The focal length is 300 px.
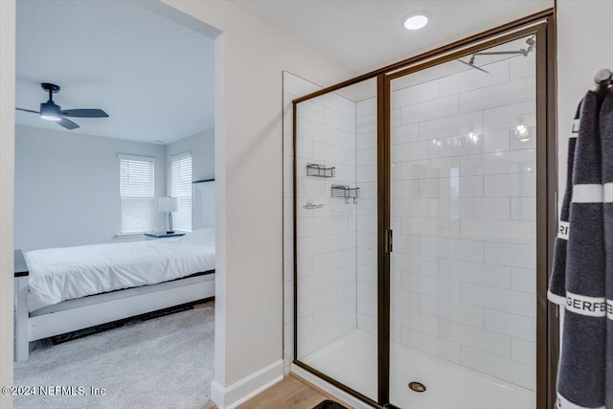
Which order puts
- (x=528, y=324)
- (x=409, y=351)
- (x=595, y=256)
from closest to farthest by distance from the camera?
(x=595, y=256) < (x=528, y=324) < (x=409, y=351)

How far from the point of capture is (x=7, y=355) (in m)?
1.08

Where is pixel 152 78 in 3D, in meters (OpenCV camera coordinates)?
(-1.59, -1.31, 3.06)

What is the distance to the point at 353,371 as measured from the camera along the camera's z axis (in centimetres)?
216

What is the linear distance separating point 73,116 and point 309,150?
3.00 metres

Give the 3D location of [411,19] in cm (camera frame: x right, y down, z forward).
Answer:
(72, -127, 204)

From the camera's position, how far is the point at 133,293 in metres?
3.14

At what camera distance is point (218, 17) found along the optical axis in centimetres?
177

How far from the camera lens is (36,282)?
256 centimetres

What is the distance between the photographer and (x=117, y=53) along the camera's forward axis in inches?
100

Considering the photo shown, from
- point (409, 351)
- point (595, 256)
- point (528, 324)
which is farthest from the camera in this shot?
point (409, 351)

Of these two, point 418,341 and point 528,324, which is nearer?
point 528,324

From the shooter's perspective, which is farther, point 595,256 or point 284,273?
point 284,273

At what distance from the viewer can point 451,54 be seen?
1.45 meters

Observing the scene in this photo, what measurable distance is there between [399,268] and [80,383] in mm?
2522

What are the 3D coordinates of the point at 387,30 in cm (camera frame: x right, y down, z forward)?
(59, -127, 215)

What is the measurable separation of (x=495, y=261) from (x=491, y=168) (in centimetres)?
64

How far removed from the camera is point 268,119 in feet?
6.75

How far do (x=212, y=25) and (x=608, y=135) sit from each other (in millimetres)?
1869

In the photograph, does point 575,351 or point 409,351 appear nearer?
point 575,351

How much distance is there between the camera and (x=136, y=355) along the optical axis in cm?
246

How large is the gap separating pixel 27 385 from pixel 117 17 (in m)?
2.64

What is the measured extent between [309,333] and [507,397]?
4.45ft
